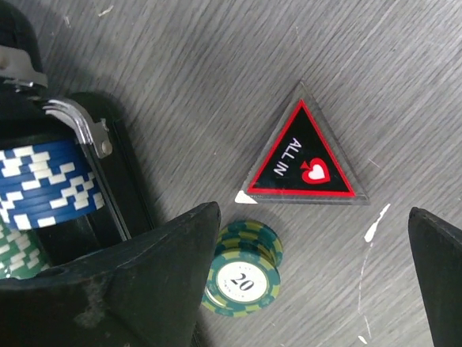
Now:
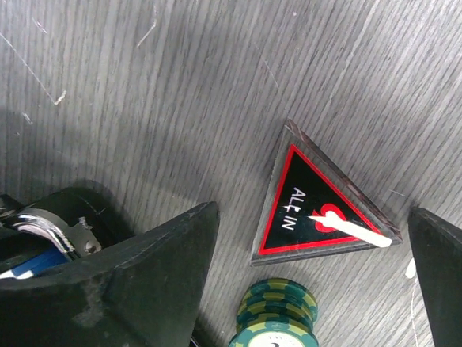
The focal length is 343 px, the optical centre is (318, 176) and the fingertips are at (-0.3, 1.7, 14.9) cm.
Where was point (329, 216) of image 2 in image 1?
[316, 169]
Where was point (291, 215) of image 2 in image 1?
[284, 161]
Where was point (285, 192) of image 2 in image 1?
[285, 140]
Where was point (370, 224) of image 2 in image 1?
[348, 184]
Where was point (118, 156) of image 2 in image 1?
[142, 77]
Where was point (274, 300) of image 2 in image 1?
[248, 239]
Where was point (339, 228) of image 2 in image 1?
[321, 182]
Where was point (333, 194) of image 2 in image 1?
[324, 151]
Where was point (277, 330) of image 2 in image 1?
[248, 261]
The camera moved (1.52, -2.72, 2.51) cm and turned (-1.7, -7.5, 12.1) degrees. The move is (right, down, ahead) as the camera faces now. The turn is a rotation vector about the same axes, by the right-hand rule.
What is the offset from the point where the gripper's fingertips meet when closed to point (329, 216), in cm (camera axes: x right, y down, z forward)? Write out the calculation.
Match in image 1: (316, 169)
Lens distortion: small
With the camera's turn undone = (316, 169) rotated by (1.7, 7.5, -12.1) degrees = (358, 155)
Shift in y = 155 - 216 = -61 px
Pixels from centre = 155 - 176 = -21 px
Depth = (focal length × move down - pixels from centre × move ahead) / shift = (343 × (-2.72) - (-21) × 2.51) / (-61) = (-932.96 - (-52.71)) / (-61) = -880.25 / (-61) = 14.4 cm
Right of the camera = (x - centre x) × depth / focal length = (329 - 318) × 14.4 / 343 = 0.5 cm
Down from the camera = (y - centre y) × depth / focal length = (216 - 176) × 14.4 / 343 = 1.7 cm
Offset = (right, down, depth) - fingertips = (0.5, 1.7, 14.4) - (-0.3, 1.7, 14.9) = (0.8, 0.0, -0.5) cm
Between the fingers? yes
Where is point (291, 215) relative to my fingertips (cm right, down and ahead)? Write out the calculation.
Match in image 1: (284, 161)
Lens distortion: small
With the camera's turn undone = (284, 161) rotated by (1.7, 7.5, -12.1) degrees = (325, 154)
Shift in y = 154 - 215 = -61 px
Pixels from centre = 154 - 176 = -22 px
Depth = (focal length × move down - pixels from centre × move ahead) / shift = (343 × (-2.72) - (-22) × 2.51) / (-61) = (-932.96 - (-55.22)) / (-61) = -877.74 / (-61) = 14.4 cm
Right of the camera = (x - centre x) × depth / focal length = (291 - 318) × 14.4 / 343 = -1.1 cm
Down from the camera = (y - centre y) × depth / focal length = (215 - 176) × 14.4 / 343 = 1.6 cm
Offset = (right, down, depth) - fingertips = (-1.1, 1.6, 14.4) - (-0.3, 1.7, 14.9) = (-0.8, -0.1, -0.5) cm
Between the fingers? yes
